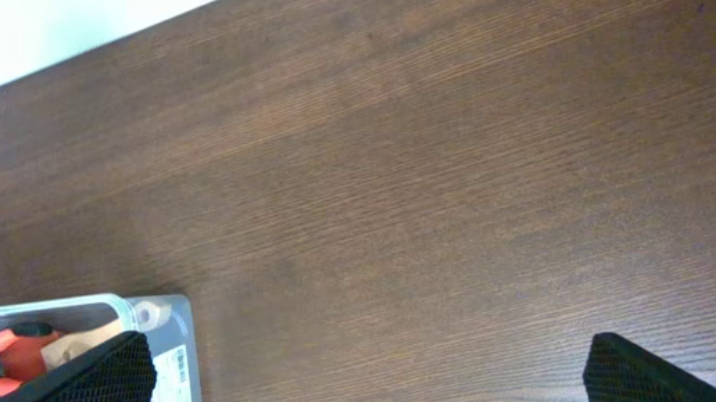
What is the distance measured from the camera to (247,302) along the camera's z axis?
15.44 inches

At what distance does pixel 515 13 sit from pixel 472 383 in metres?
0.303

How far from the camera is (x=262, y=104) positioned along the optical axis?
40.6 centimetres

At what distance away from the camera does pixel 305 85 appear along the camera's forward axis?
40.0 centimetres

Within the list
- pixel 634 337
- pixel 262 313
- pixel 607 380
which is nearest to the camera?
pixel 607 380

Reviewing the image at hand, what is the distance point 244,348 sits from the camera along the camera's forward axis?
38.9 cm

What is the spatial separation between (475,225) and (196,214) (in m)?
0.245

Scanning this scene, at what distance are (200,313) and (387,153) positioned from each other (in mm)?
216

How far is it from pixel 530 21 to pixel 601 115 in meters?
0.097

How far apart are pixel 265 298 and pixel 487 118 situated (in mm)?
241

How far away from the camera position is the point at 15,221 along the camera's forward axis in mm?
445

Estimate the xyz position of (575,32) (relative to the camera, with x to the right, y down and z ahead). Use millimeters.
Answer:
(178, -138, 359)

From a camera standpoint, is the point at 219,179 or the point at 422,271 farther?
the point at 219,179

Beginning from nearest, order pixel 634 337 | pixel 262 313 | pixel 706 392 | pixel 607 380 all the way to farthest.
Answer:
1. pixel 706 392
2. pixel 607 380
3. pixel 634 337
4. pixel 262 313

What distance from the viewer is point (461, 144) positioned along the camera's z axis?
14.52 inches

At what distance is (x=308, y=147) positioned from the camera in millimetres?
394

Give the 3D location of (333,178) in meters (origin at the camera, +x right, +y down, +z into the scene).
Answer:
(-0.020, -0.020, 0.387)

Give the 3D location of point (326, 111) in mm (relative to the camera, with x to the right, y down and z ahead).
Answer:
(-27, -78, 394)

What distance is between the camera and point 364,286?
374 millimetres

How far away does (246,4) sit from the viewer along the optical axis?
1.372 ft

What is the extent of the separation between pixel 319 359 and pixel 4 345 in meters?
0.285

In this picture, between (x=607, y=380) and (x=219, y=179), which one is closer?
(x=607, y=380)
